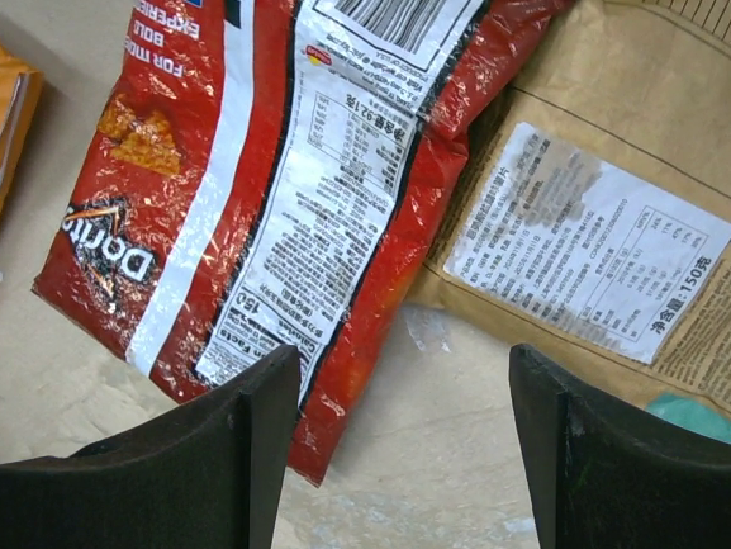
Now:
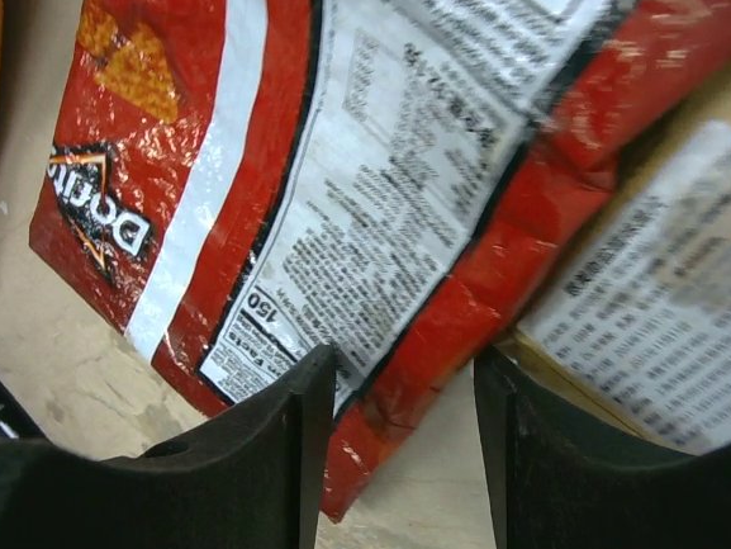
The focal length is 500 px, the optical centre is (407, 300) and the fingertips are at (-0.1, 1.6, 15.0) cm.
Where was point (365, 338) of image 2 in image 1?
[331, 299]
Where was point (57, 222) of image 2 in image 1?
[71, 265]
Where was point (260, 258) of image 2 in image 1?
[245, 264]
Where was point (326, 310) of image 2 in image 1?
[300, 287]
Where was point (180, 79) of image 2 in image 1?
[183, 144]
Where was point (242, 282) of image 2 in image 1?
[231, 286]
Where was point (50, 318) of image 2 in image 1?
[36, 371]
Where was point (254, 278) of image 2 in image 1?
[240, 281]
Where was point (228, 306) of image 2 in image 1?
[220, 308]
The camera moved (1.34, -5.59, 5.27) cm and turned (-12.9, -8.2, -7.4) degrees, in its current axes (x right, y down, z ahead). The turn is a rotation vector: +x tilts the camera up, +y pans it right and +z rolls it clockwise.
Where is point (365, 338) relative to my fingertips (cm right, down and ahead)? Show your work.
Same point in image 1: (331, 299)
Lens distortion: small
With the camera's turn undone = (331, 299) rotated by (12.9, 8.2, 7.4) degrees = (410, 180)
Disparity in y = 180 - 338 = -158 px
Pixels from centre = 180 - 300 = -120 px
Depth = (focal length * move down - pixels from centre * move ahead) / disparity = (500 * (-5.59) - (-120) * 5.27) / (-158) = (-2795 - (-632.4)) / (-158) = -2162.6 / (-158) = 13.7 cm
Right of the camera = (x - centre x) * depth / focal length = (365 - 407) * 13.7 / 500 = -1.2 cm
Down from the camera = (y - centre y) * depth / focal length = (338 - 300) * 13.7 / 500 = 1.0 cm
Offset = (right, down, depth) - fingertips = (-1.2, 1.0, 13.7) - (-0.1, 1.6, 15.0) = (-1.1, -0.6, -1.3) cm
Between the fingers? maybe
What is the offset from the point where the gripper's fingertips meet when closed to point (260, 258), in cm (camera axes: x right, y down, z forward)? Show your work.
Same point in image 1: (245, 264)
Lens distortion: small
With the camera's turn undone = (245, 264) rotated by (12.9, 8.2, 7.4) degrees = (329, 134)
Disparity in y = 134 - 258 = -124 px
Pixels from centre = 134 - 300 = -166 px
Depth = (focal length * move down - pixels from centre * move ahead) / disparity = (500 * (-5.59) - (-166) * 5.27) / (-124) = (-2795 - (-874.82)) / (-124) = -1920.18 / (-124) = 15.5 cm
Right of the camera = (x - centre x) * depth / focal length = (260 - 407) * 15.5 / 500 = -4.6 cm
Down from the camera = (y - centre y) * depth / focal length = (258 - 300) * 15.5 / 500 = -1.3 cm
Offset = (right, down, depth) - fingertips = (-4.6, -1.3, 15.5) - (-0.1, 1.6, 15.0) = (-4.5, -2.9, 0.5) cm
Between the fingers? no
